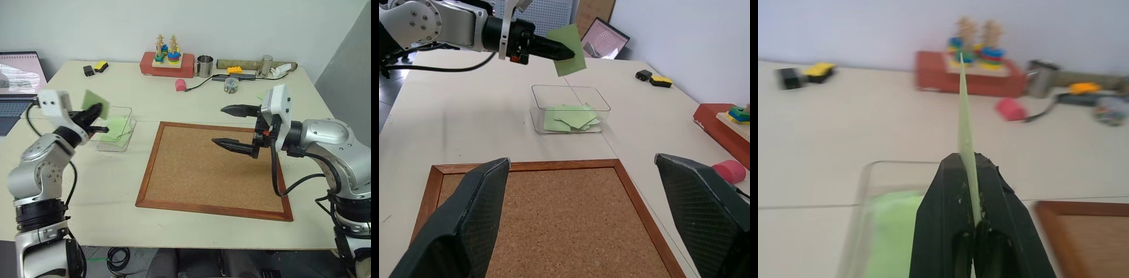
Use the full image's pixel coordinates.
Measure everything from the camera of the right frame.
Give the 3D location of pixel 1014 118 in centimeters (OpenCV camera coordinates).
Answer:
(13.9, -4.6, 44.9)

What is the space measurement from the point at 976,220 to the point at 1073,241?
23.3 cm

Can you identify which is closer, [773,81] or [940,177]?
[940,177]

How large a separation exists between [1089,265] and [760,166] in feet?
1.269

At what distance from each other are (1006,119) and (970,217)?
41.0 centimetres

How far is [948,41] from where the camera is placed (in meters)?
0.557

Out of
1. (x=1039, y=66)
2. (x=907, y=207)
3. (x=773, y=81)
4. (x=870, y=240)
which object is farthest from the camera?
(x=1039, y=66)

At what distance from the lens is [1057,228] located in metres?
0.246

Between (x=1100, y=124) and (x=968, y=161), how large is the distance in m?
0.531

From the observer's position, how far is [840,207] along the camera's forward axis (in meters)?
0.241

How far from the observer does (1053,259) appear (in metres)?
0.223

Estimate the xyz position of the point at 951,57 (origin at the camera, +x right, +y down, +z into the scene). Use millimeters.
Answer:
(16, -176, 477)

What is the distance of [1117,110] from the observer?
0.472 meters

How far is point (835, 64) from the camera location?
55.4cm

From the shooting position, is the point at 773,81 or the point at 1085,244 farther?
the point at 773,81

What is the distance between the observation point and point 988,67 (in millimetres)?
482

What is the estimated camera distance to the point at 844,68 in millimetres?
558
